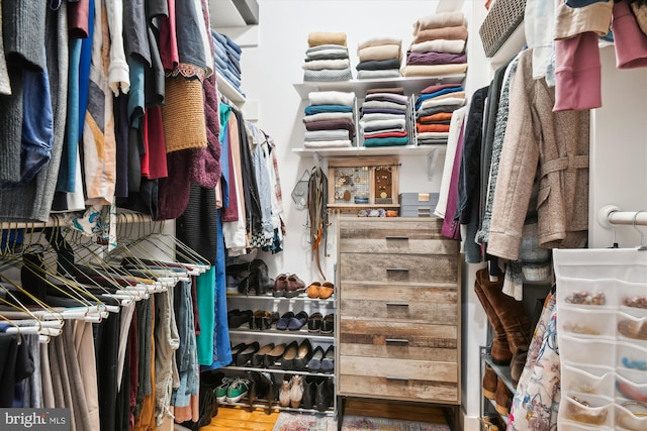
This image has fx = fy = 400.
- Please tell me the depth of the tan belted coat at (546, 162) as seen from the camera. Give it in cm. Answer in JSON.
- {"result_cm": 133.0}
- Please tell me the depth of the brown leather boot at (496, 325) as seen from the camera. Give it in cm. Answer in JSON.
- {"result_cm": 175.1}
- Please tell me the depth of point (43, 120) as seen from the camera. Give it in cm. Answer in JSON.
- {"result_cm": 94.7}
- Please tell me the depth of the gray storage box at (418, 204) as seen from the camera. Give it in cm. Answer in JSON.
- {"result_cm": 231.1}
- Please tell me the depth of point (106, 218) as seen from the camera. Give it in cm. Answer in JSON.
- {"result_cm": 123.6}
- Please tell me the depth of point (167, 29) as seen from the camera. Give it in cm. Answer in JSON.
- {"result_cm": 119.1}
